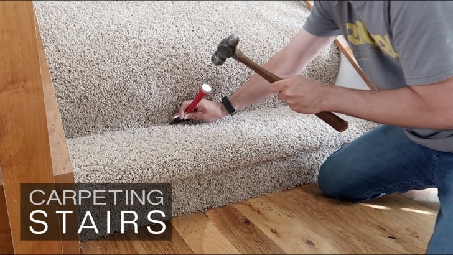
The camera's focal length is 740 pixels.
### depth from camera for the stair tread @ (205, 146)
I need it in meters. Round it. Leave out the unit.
1.8

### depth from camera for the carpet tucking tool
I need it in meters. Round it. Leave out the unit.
1.9

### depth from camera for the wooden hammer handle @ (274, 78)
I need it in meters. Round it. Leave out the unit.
1.7

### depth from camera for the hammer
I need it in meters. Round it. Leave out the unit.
1.6

